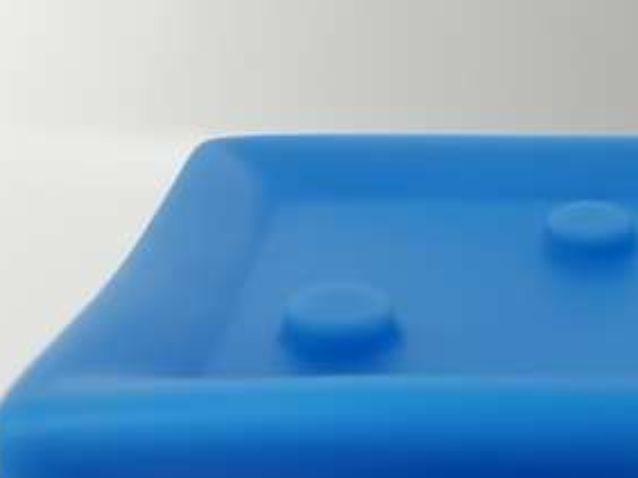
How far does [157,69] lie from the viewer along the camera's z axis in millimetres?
214

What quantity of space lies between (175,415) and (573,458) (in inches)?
0.93

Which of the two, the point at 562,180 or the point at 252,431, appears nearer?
the point at 252,431

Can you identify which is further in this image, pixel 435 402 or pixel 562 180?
pixel 562 180

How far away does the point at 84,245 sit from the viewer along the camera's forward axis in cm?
22.9

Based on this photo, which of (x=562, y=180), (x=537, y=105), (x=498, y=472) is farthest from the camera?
(x=537, y=105)

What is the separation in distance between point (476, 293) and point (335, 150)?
0.080 ft

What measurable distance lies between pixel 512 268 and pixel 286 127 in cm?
13.1

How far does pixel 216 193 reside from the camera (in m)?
0.098

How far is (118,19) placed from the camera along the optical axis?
21.1 cm

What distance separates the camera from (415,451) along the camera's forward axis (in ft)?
0.226

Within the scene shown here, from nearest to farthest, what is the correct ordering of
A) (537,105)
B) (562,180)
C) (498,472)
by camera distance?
(498,472)
(562,180)
(537,105)

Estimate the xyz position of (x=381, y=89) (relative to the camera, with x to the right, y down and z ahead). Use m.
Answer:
(0.011, -0.027, 0.208)

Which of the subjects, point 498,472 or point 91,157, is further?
point 91,157

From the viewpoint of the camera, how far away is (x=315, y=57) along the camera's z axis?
0.683 ft

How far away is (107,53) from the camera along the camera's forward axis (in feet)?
0.702

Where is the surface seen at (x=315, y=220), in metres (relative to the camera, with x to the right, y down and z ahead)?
(0.000, -0.001, 0.095)

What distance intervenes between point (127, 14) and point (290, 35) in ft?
0.095

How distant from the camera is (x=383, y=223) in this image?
95mm

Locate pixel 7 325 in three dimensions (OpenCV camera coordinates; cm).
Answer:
(-5.9, 1.6, 23.7)

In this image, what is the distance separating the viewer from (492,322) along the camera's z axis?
0.079 metres

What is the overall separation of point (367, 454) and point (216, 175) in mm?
38

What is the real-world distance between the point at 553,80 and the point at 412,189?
112mm
